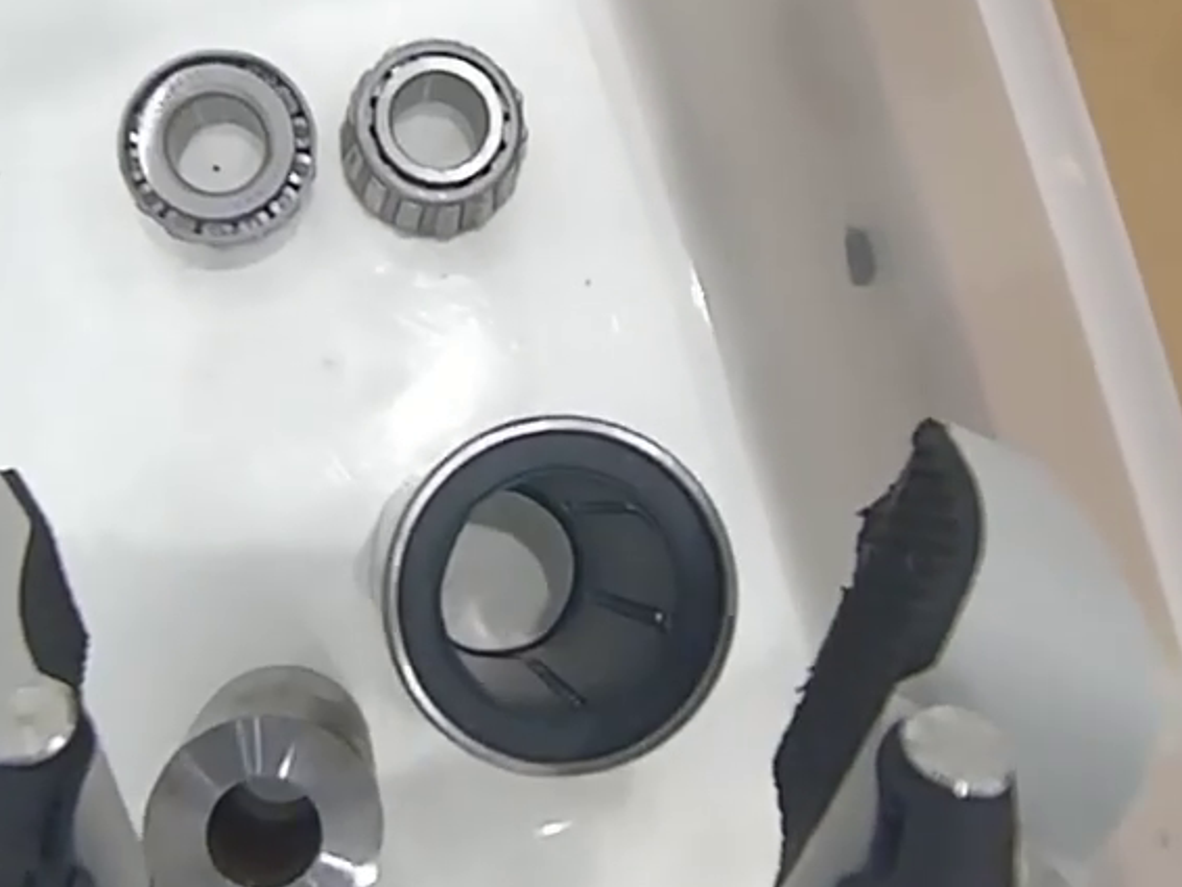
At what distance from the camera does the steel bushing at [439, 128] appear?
about 20.4 cm
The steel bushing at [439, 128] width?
about 3.5 cm
